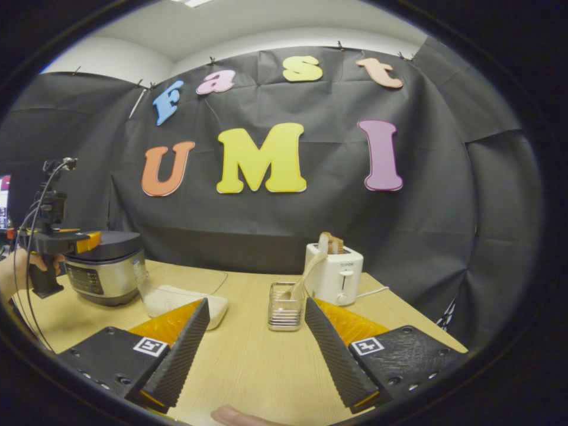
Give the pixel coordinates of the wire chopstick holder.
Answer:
(285, 305)

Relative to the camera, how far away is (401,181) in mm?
605

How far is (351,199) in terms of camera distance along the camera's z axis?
653 mm

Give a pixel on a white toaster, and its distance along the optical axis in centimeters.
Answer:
(336, 272), 44.9 centimeters

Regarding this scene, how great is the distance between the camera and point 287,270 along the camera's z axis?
2.327ft

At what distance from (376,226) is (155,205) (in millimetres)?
953

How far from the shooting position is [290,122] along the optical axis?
70.1cm

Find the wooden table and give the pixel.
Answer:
[245, 355]

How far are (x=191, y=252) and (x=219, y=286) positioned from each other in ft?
0.90

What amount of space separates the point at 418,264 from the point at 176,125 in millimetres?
1322

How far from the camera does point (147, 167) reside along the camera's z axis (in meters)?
0.79

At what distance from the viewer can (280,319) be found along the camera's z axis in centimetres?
35.1

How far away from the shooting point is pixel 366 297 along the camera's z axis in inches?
19.66

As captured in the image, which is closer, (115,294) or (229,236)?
(115,294)

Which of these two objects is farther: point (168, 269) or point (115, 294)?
point (168, 269)

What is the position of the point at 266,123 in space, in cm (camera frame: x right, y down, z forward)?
(-5.6, -41.4, 71.8)

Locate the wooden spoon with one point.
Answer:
[307,272]

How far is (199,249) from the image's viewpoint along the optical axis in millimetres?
746

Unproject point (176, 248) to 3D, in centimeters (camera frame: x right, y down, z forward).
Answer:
(-47.8, 17.6, 76.4)

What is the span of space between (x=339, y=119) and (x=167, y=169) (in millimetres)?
798

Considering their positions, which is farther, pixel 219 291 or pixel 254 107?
pixel 254 107
